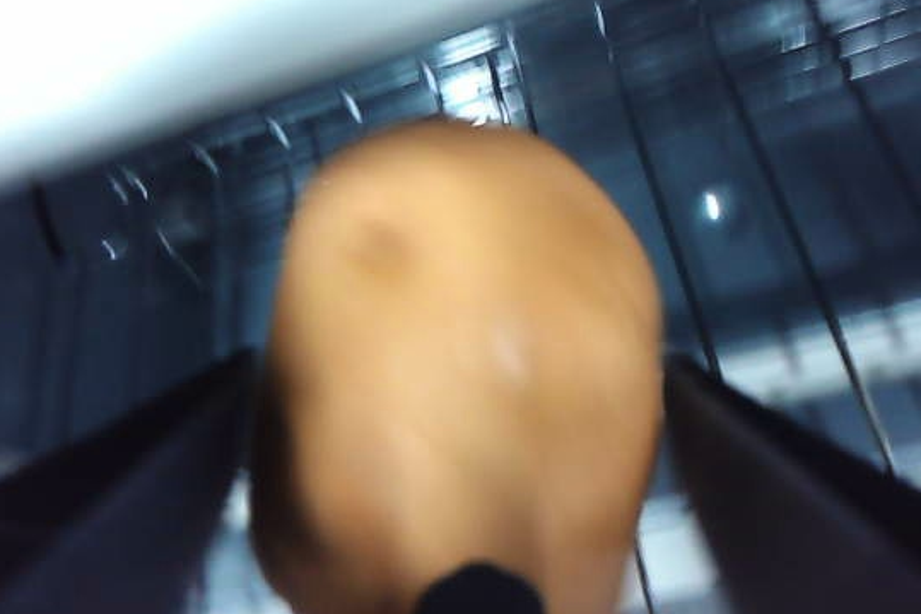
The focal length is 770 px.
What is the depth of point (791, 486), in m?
0.092
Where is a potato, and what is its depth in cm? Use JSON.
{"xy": [465, 382], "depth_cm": 9.3}
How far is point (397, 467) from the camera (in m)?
0.092
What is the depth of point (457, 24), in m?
0.171
